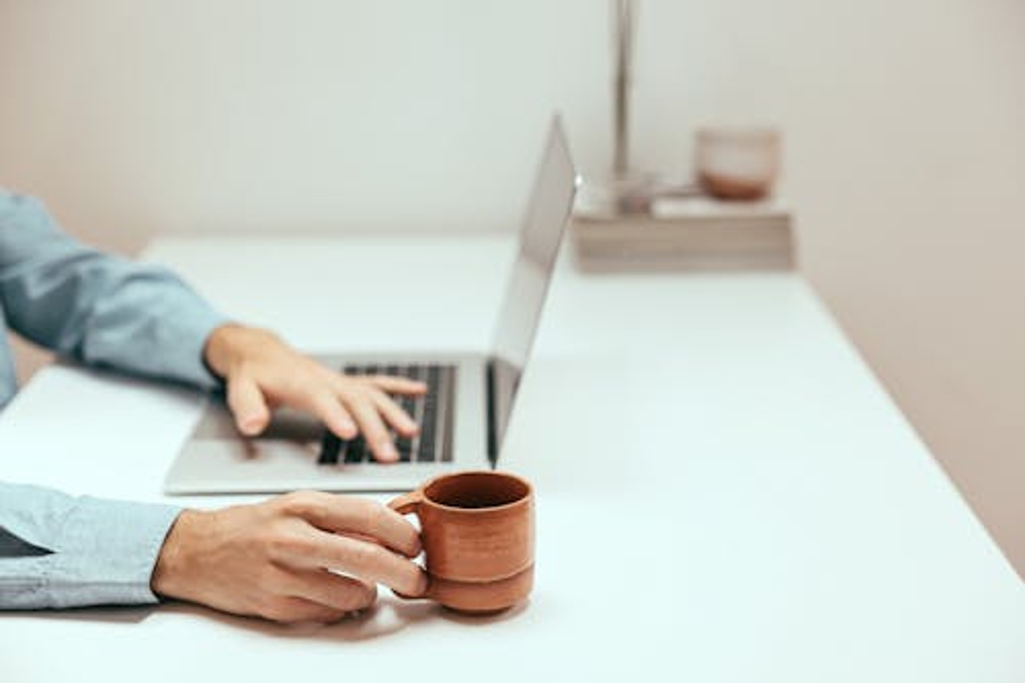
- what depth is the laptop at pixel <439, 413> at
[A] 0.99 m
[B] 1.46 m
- B
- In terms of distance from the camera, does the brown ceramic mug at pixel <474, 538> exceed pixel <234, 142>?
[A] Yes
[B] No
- B
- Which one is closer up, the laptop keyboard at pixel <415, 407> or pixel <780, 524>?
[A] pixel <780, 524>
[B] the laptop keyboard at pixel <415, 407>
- A
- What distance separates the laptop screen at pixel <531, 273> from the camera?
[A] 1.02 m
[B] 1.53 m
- B
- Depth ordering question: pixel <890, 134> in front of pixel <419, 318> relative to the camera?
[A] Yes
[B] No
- B
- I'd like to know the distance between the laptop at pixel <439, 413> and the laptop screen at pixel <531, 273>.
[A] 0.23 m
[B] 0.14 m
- B
